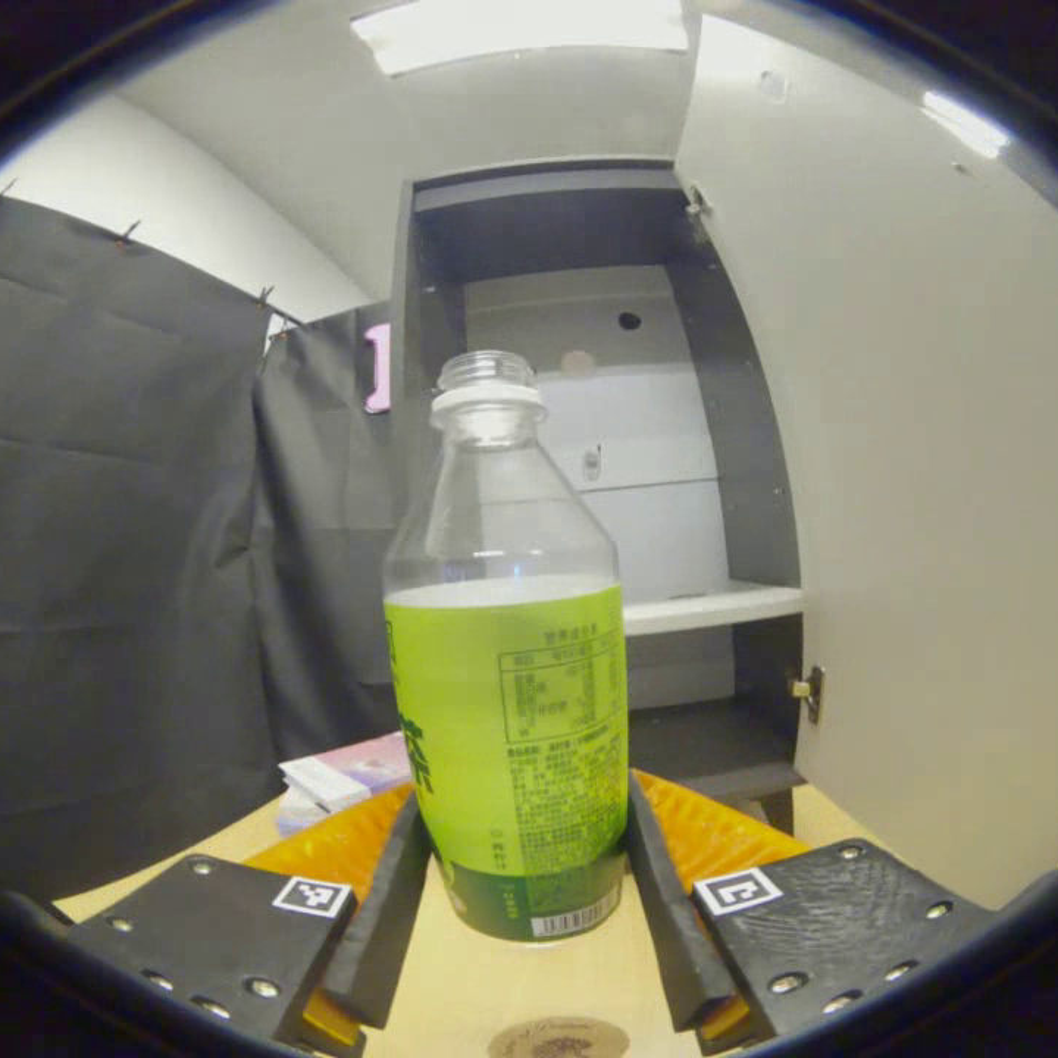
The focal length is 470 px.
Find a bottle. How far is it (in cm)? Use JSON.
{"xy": [507, 647], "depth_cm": 8.1}
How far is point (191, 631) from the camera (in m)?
0.386
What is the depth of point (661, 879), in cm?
6.7
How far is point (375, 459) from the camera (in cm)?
48.6
